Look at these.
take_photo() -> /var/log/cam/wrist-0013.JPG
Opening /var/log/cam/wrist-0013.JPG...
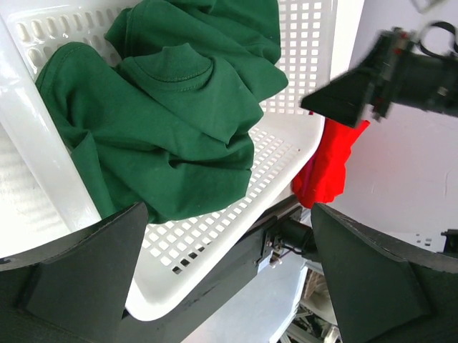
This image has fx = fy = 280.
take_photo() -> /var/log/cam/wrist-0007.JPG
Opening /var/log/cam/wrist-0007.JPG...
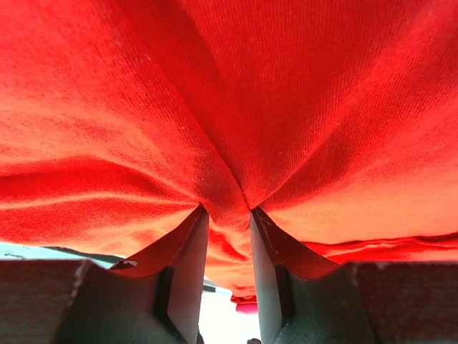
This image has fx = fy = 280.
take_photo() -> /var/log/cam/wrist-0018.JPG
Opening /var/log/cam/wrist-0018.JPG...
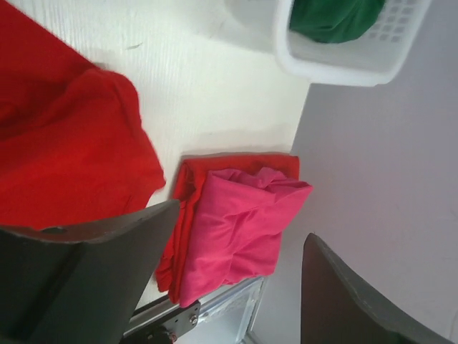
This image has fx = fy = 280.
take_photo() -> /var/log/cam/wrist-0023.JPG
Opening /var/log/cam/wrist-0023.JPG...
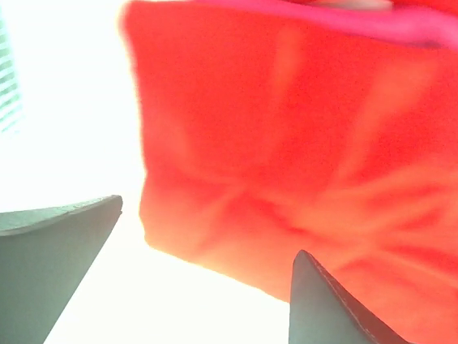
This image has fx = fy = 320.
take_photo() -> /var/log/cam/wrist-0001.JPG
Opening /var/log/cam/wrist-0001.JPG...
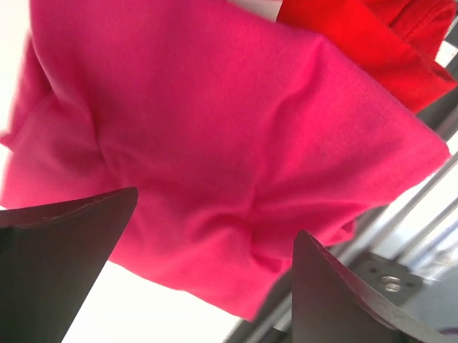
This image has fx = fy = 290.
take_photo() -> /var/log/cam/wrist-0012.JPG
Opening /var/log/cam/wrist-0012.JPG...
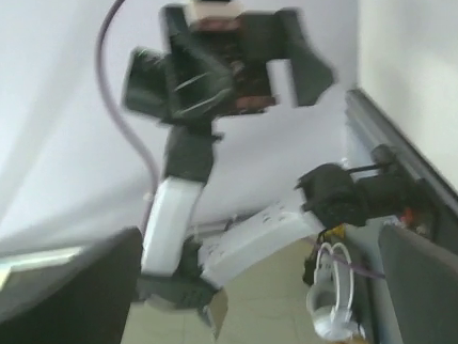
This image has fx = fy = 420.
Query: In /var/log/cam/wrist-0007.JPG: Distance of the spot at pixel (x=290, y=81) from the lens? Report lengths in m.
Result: 0.078
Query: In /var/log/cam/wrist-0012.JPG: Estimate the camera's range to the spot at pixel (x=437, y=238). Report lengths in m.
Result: 0.520
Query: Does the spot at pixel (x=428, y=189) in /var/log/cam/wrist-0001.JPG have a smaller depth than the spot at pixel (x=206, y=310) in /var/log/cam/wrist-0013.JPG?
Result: yes
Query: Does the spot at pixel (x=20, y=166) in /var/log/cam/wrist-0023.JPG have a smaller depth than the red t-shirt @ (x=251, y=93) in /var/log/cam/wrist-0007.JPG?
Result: no
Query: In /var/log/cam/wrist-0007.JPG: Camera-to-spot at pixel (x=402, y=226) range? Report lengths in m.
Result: 0.169
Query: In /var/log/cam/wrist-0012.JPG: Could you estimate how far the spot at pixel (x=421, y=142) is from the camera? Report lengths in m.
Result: 0.537
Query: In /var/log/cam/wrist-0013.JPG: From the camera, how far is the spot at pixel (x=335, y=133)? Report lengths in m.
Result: 0.616
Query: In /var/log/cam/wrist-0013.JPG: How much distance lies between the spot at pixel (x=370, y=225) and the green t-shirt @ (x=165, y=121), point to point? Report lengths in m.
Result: 0.817
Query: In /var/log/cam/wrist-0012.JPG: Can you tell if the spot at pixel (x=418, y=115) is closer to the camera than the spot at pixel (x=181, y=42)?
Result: no
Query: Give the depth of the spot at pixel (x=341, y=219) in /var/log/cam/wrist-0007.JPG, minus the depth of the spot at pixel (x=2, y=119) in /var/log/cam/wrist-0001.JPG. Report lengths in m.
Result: -0.061
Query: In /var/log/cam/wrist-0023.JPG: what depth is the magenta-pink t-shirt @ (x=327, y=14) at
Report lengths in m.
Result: 0.177
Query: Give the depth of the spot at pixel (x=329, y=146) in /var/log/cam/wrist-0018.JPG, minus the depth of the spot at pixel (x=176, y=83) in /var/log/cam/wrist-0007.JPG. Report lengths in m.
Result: 0.390
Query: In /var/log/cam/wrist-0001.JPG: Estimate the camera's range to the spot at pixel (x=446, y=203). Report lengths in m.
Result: 0.261
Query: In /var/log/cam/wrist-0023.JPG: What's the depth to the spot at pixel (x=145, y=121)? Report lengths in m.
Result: 0.249
